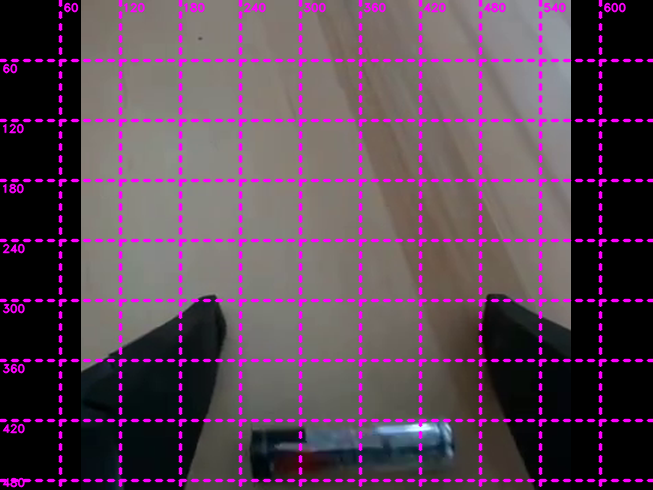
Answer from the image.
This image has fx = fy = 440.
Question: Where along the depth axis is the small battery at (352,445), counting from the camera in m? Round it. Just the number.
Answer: 0.08

